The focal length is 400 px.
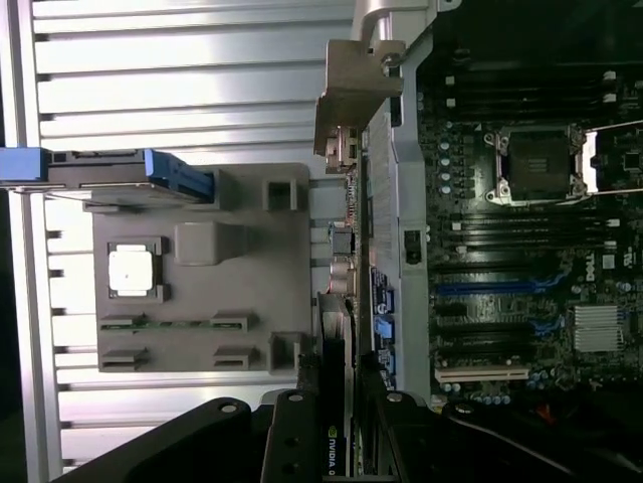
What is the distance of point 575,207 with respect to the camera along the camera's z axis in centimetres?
37.8

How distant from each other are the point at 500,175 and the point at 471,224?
54 mm

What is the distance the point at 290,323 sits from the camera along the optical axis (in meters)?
0.401

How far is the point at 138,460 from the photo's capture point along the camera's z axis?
0.076 m

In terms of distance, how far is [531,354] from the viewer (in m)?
0.384

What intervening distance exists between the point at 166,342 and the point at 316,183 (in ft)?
0.728

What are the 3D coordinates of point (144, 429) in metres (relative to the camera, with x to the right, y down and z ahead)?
(-0.185, 0.192, 0.410)

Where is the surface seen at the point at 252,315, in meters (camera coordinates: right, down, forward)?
(-0.069, 0.070, 0.400)

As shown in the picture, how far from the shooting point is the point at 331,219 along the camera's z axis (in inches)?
15.87

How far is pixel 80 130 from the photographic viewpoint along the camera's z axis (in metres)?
0.403

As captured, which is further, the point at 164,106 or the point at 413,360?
the point at 164,106

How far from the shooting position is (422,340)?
234 millimetres

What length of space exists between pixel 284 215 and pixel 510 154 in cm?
22.6

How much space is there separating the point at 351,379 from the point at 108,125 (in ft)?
1.279

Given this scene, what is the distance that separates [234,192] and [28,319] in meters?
0.254

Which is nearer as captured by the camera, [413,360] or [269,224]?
[413,360]

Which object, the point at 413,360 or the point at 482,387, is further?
the point at 482,387

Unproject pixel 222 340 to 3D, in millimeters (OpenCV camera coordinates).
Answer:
(-99, 95, 398)

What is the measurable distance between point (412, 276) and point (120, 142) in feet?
1.097

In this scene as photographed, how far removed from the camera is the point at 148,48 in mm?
399

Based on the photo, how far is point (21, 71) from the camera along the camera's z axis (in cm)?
40.2
